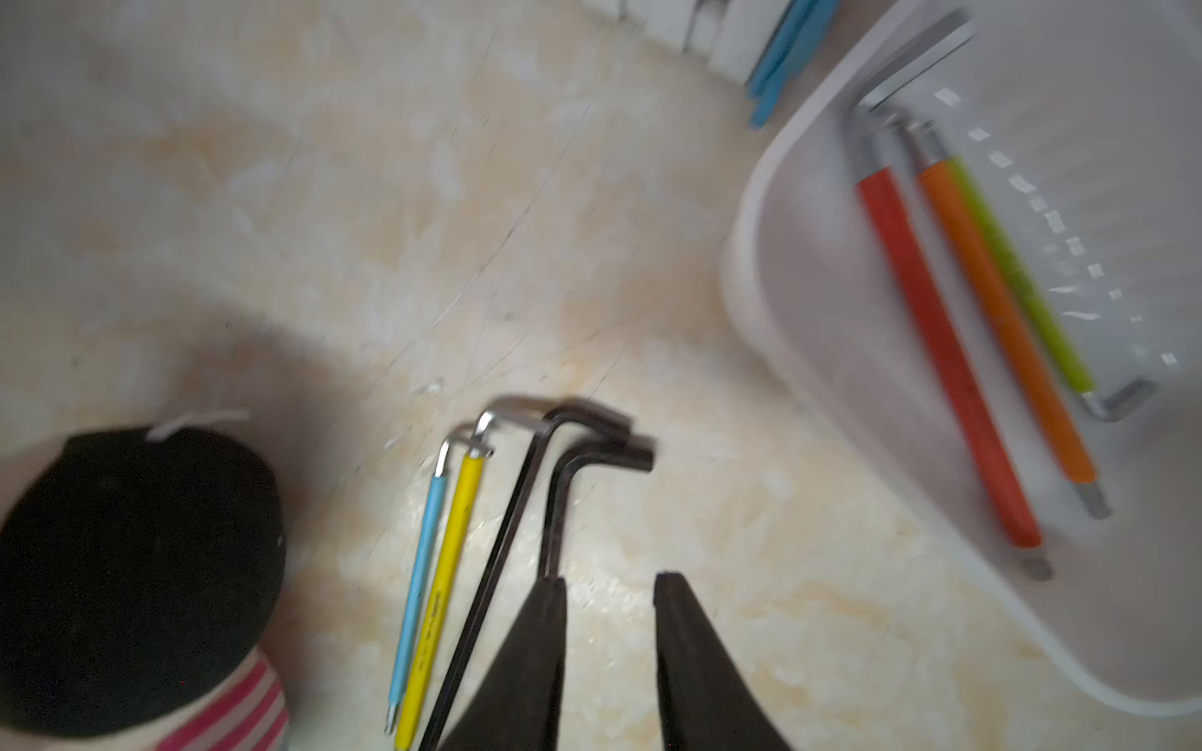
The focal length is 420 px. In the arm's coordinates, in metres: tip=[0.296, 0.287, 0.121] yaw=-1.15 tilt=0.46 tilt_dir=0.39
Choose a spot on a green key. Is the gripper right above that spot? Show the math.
Green key: at (1020, 274)
Going straight down, the gripper lands at: (602, 478)
Gap right in the image ≈ 0.198 m
Gap up in the image ≈ 0.092 m
Image right, in the arm's axes = (cos(yaw), sin(yaw)) = (cos(-1.15), sin(-1.15)) = (0.408, -0.913)
Image up, in the arm's axes = (-sin(yaw), cos(yaw)) = (0.913, 0.408)
Move = gap right · image right + gap up · image up = 0.198 · (0.408, -0.913) + 0.092 · (0.913, 0.408) = (0.165, -0.143) m
New position = tip + move = (0.296, 0.287) + (0.165, -0.143) = (0.461, 0.144) m
Distance to move = √(0.165² + (-0.143)²) = 0.218 m
Lined up (within 0.02 m)? 0.218 ≥ 0.02, so no
